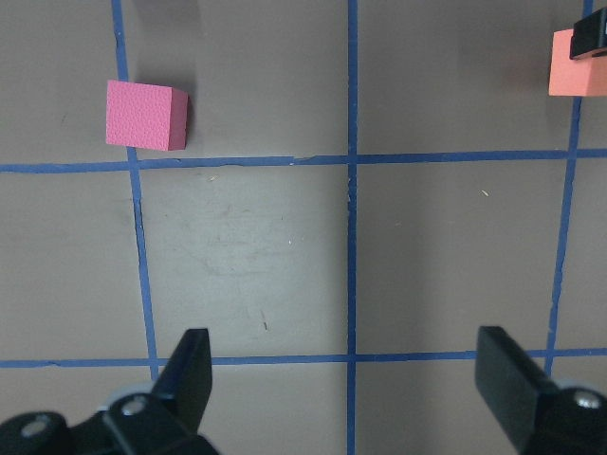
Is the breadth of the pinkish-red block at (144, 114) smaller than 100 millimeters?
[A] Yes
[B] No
A
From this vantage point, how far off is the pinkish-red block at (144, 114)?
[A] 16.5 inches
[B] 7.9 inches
A
